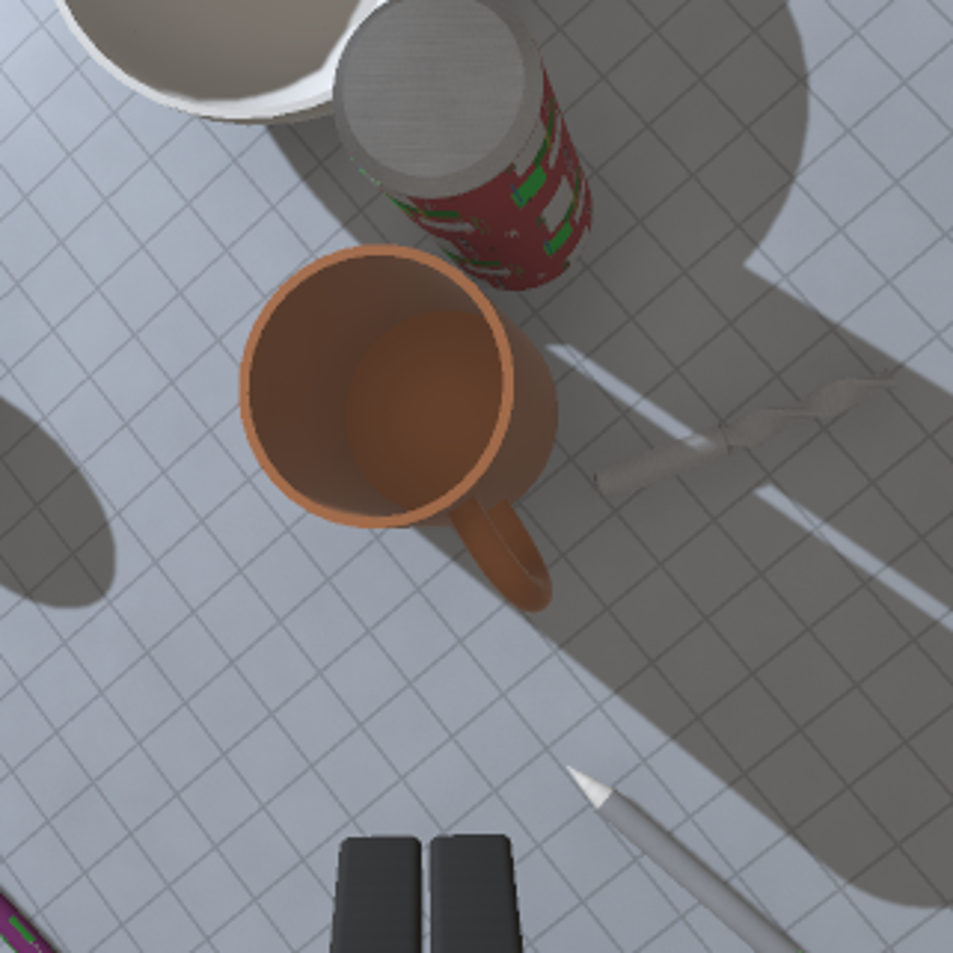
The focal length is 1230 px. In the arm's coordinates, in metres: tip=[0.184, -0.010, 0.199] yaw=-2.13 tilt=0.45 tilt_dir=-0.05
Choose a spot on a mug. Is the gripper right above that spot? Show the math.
Mug: at (402, 405)
Spot straight below the gripper: (619, 641)
Error right in the image: about -0.075 m
Error up in the image: about 0.082 m
Image right, in the arm's axes = (cos(yaw), sin(yaw)) = (cos(-2.13), sin(-2.13)) = (-0.531, -0.848)
Image up, in the arm's axes = (-sin(yaw), cos(yaw)) = (0.848, -0.531)
Move = error right * image right + error up * image up = -0.075 * (-0.531, -0.848) + 0.082 * (0.848, -0.531) = (0.109, 0.020) m
New position = tip + move = (0.184, -0.010) + (0.109, 0.020) = (0.293, 0.010) m
Distance to move = sqrt(0.109^2 + 0.020^2) = 0.111 m
Lined up (within 0.02 m)? 0.111 >= 0.02, so no
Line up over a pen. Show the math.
Pen: at (702, 883)
Spot straight below the gripper: (619, 641)
Error right in the image: about 0.026 m
Error up in the image: about -0.077 m
Image right, in the arm's axes = (cos(yaw), sin(yaw)) = (cos(-2.13), sin(-2.13)) = (-0.531, -0.848)
Image up, in the arm's axes = (-sin(yaw), cos(yaw)) = (0.848, -0.531)
Move = error right * image right + error up * image up = 0.026 * (-0.531, -0.848) + (-0.077) * (0.848, -0.531) = (-0.079, 0.019) m
New position = tip + move = (0.184, -0.010) + (-0.079, 0.019) = (0.105, 0.009) m
Distance to move = sqrt((-0.079)^2 + 0.019^2) = 0.081 m
Lined up before the move (within 0.02 m)? 0.081 >= 0.02, so no
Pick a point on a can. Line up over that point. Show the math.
Can: at (464, 135)
Spot straight below the gripper: (619, 641)
Error right in the image: about -0.026 m
Error up in the image: about 0.134 m
Image right, in the arm's axes = (cos(yaw), sin(yaw)) = (cos(-2.13), sin(-2.13)) = (-0.531, -0.848)
Image up, in the arm's axes = (-sin(yaw), cos(yaw)) = (0.848, -0.531)
Move = error right * image right + error up * image up = -0.026 * (-0.531, -0.848) + 0.134 * (0.848, -0.531) = (0.127, -0.049) m
New position = tip + move = (0.184, -0.010) + (0.127, -0.049) = (0.311, -0.059) m
Distance to move = sqrt(0.127^2 + (-0.049)^2) = 0.136 m
Lined up before the move (within 0.02 m)? 0.136 >= 0.02, so no
